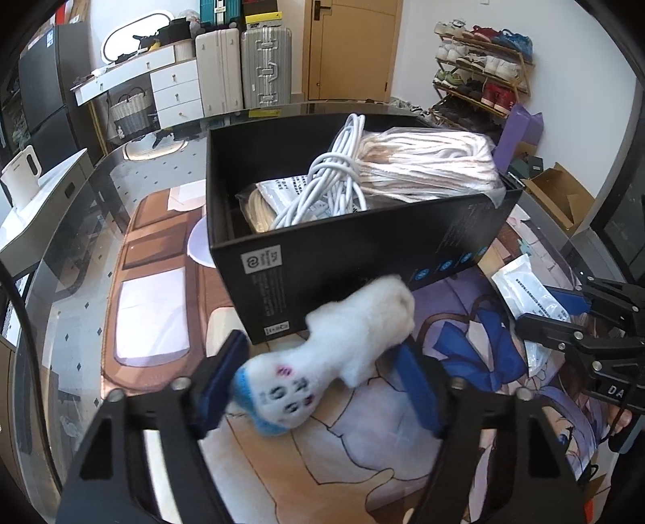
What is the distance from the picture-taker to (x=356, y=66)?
1766 millimetres

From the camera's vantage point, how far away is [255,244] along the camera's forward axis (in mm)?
74

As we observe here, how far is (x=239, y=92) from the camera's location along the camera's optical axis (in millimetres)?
1335

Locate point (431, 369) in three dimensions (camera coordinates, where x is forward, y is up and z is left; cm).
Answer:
(8.0, -3.8, -4.1)

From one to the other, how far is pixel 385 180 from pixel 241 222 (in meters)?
0.10

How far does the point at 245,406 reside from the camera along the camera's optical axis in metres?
0.09

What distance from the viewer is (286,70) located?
1290 millimetres

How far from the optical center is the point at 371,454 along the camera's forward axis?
0.297ft

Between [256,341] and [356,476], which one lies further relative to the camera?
[256,341]

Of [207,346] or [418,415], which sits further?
[207,346]

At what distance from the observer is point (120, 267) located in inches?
5.83

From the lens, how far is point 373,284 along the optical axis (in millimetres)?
106

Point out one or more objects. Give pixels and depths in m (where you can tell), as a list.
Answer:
- black box (363, 258): 0.101 m
- white cable coil (334, 186)

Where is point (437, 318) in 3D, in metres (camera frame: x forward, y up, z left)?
(0.139, -0.031, -0.071)

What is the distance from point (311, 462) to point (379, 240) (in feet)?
0.34

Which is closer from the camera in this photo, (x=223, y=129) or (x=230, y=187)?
(x=223, y=129)

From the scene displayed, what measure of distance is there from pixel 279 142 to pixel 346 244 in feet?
0.37

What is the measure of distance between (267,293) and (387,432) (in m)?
0.09
